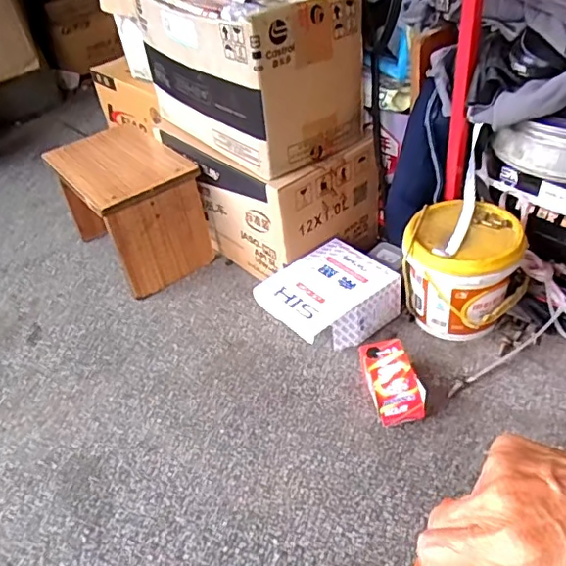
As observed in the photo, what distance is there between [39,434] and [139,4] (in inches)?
28.84

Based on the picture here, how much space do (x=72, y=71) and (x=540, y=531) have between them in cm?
197.4

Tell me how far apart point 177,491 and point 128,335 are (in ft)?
1.09

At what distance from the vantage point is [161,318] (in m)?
1.02

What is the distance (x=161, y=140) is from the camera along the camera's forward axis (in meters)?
1.07

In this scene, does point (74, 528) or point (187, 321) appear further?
point (187, 321)

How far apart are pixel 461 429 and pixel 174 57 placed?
72.9cm

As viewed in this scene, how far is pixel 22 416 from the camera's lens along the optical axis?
0.88m

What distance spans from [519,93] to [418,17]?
0.20m

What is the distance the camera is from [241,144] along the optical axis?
89.9 cm

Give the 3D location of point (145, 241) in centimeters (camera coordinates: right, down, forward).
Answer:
(-25.1, -7.6, 102.0)

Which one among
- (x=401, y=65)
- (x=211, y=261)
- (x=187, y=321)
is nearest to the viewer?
(x=401, y=65)

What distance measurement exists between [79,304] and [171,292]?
17.8 centimetres

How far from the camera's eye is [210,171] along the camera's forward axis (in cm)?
100.5

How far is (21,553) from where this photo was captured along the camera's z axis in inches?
28.02

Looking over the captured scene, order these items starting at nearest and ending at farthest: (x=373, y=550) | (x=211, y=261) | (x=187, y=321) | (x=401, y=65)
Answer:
(x=373, y=550) → (x=401, y=65) → (x=187, y=321) → (x=211, y=261)

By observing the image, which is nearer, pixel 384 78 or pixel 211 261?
pixel 384 78

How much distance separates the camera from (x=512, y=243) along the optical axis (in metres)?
0.82

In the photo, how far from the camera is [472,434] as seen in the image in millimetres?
776

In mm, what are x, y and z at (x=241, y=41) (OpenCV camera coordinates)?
(-57, -329, 761)

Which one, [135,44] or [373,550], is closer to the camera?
[373,550]

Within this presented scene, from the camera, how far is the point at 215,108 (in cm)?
90.3

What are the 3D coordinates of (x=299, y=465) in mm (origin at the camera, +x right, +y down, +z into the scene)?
(22, 251, 769)
